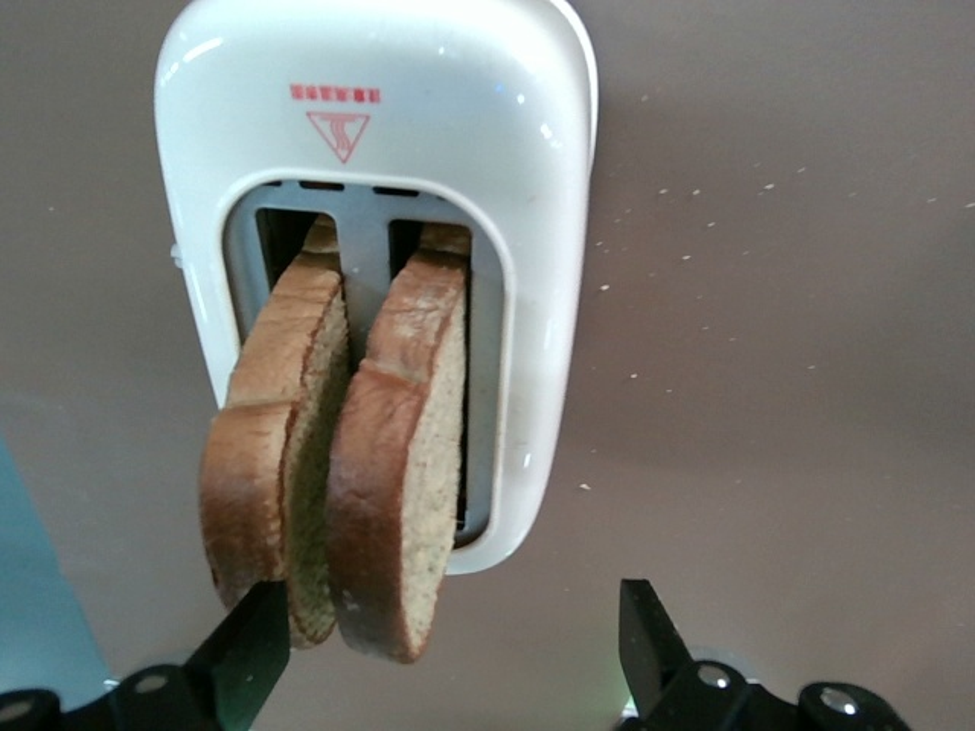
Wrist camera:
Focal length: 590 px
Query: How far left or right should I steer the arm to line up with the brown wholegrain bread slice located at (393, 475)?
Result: Looks like 1.3 cm to the left.
